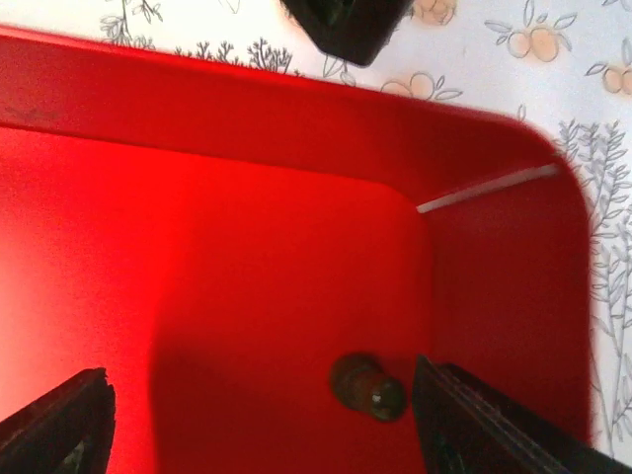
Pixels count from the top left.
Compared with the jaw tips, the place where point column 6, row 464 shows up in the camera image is lower.
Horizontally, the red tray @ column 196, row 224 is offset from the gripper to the left.
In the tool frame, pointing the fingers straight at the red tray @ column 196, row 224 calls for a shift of 0.9 in left and 0.9 in up.
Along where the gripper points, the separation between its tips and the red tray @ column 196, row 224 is 1.6 in.
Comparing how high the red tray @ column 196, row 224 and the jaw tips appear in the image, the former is higher.
